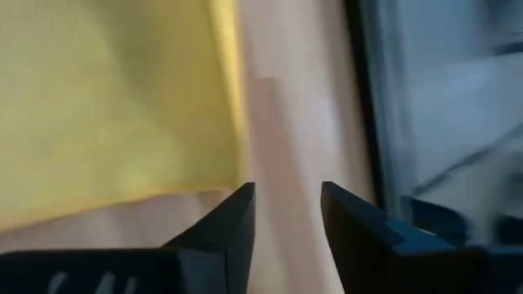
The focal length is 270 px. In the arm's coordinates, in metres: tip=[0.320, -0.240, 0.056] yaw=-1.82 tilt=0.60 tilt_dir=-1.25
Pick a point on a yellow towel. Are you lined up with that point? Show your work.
Yellow towel: pixel (120, 89)
Where the gripper would land if lowered vertically: (230, 173)
Error right in the image ≈ -0.058 m
Error up in the image ≈ 0.047 m
Image right, in the arm's axes = (cos(yaw), sin(yaw)) = (cos(-1.82), sin(-1.82)) = (-0.247, -0.969)
Image up, in the arm's axes = (-sin(yaw), cos(yaw)) = (0.969, -0.247)
Move = error right · image right + error up · image up = -0.058 · (-0.247, -0.969) + 0.047 · (0.969, -0.247) = (0.060, 0.045) m
Target = tip + move = (0.320, -0.240) + (0.060, 0.045) = (0.380, -0.195) m
Distance to move = √(0.060² + 0.045²) = 0.075 m
Lined up (within 0.02 m)? 0.075 ≥ 0.02, so no
